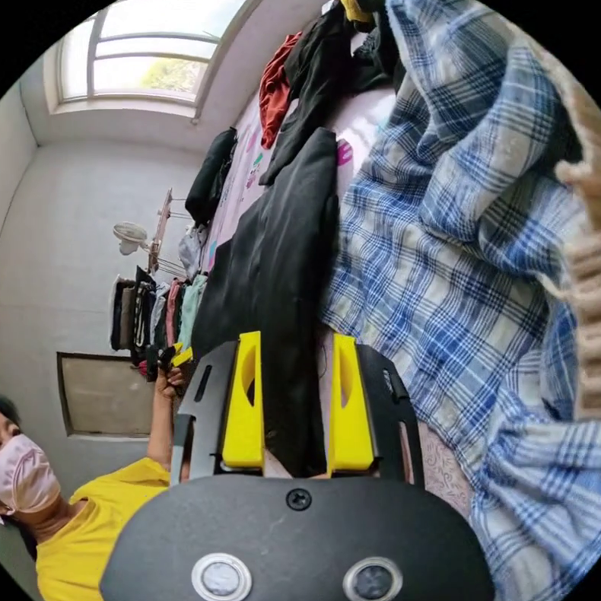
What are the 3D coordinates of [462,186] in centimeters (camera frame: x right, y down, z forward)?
(8.3, -6.3, 8.5)

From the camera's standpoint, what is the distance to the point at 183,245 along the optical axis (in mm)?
1492

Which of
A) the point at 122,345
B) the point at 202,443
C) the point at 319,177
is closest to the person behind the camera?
the point at 202,443

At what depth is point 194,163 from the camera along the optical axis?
235.7 centimetres

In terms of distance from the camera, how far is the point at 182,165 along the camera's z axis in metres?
2.265

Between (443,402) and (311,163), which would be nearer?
(443,402)

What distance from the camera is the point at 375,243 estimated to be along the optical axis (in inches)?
7.15

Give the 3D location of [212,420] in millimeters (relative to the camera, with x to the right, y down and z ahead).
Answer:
(-31, 41, 63)

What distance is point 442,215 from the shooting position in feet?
0.360

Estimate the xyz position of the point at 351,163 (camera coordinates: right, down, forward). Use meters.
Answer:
(0.062, -0.171, 0.235)

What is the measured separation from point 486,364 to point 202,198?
148.4 cm

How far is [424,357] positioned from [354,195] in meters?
0.161

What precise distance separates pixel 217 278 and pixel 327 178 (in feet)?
1.454

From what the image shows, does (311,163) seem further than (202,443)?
Yes

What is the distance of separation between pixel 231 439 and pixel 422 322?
0.135m

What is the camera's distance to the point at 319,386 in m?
0.204

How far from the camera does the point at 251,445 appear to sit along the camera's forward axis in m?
0.056

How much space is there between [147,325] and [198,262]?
0.546 meters

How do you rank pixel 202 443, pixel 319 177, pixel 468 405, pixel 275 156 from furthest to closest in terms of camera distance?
1. pixel 275 156
2. pixel 319 177
3. pixel 468 405
4. pixel 202 443

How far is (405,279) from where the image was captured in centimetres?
15.6

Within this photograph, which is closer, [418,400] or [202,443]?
[202,443]

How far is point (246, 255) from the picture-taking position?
392mm

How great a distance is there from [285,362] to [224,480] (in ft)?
0.517
